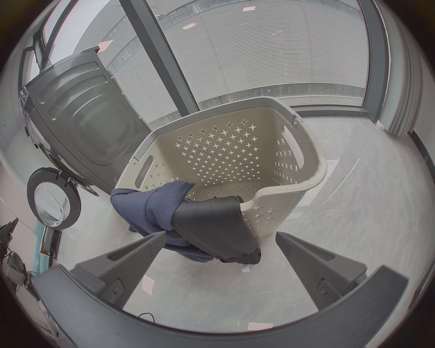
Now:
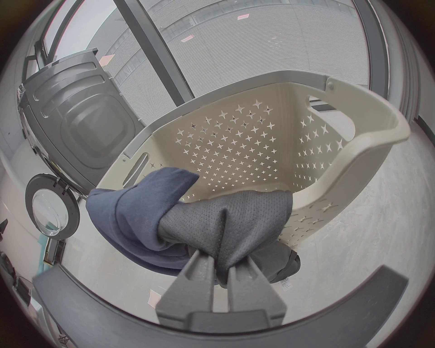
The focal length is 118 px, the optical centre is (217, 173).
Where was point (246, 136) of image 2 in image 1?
[234, 146]
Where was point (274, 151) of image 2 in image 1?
[257, 157]
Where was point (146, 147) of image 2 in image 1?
[151, 150]
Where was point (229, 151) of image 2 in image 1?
[220, 155]
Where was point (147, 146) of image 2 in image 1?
[152, 149]
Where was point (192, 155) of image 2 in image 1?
[189, 157]
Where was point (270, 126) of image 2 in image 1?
[254, 139]
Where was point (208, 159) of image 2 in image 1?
[202, 160]
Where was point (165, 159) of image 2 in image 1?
[166, 160]
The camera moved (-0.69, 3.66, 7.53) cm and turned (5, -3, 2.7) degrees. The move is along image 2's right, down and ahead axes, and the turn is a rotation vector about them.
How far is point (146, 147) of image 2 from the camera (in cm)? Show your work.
Match in image 1: (151, 150)
Lens distortion: too large to triangulate
Depth: about 27.0 cm
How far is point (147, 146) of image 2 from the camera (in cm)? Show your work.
Match in image 1: (152, 149)
Lens distortion: too large to triangulate
Depth: about 27.2 cm
